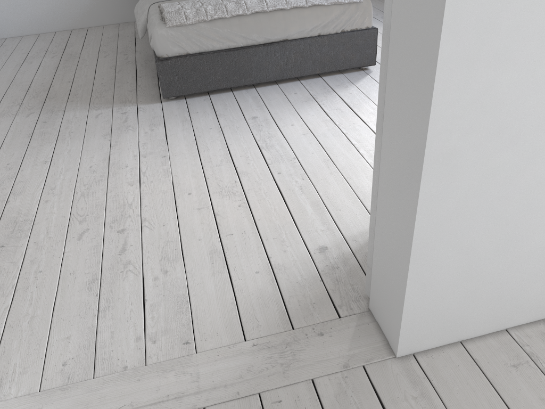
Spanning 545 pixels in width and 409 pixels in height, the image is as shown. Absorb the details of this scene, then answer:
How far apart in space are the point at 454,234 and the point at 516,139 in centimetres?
29

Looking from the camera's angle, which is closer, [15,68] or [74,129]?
[74,129]

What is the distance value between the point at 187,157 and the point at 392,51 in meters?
1.77

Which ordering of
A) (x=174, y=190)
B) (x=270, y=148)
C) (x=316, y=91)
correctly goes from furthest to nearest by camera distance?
(x=316, y=91) → (x=270, y=148) → (x=174, y=190)

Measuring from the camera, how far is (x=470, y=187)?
121cm

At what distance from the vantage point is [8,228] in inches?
90.3

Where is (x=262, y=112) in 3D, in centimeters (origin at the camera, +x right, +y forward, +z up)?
(-7, 319, 61)

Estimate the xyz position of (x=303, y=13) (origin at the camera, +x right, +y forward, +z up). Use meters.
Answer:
(0.22, 3.31, 1.33)

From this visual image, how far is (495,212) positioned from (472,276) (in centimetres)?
23

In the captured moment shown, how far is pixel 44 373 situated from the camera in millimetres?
1600

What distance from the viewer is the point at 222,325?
1719mm

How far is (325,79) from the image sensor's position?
3589 millimetres

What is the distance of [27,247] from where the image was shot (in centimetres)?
216

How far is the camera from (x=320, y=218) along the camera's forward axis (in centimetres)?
219

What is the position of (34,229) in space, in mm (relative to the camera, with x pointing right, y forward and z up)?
(-1146, 2271, -130)

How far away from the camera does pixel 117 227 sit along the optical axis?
7.35ft

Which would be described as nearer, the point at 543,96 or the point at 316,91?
the point at 543,96

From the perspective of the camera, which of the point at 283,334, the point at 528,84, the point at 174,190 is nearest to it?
the point at 528,84

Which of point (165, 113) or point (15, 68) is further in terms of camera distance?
point (15, 68)

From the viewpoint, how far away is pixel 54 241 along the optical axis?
2186 millimetres

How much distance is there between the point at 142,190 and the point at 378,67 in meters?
2.19

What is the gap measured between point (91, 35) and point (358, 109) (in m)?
3.35

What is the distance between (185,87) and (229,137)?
28.5 inches
